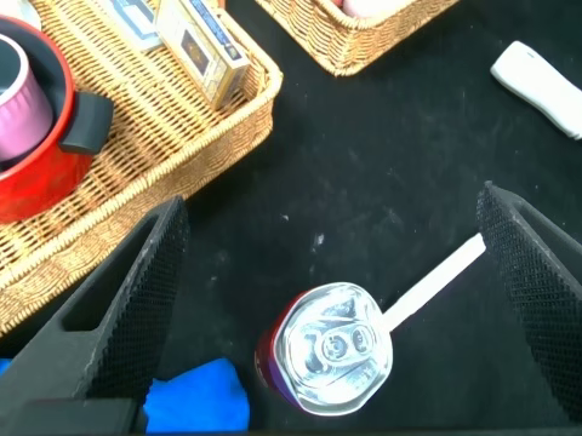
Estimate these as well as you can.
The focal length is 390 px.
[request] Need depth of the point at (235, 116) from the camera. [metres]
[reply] I'd estimate 0.294 metres.
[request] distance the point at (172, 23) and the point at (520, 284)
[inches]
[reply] The distance is about 13.3 inches.
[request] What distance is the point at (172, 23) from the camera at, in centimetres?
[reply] It's roughly 33.3 centimetres from the lens.
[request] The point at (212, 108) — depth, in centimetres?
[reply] Around 35.8 centimetres.
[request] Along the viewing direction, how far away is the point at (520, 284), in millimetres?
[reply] It's 98 millimetres away.
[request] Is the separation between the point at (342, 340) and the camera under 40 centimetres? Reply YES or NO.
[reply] YES
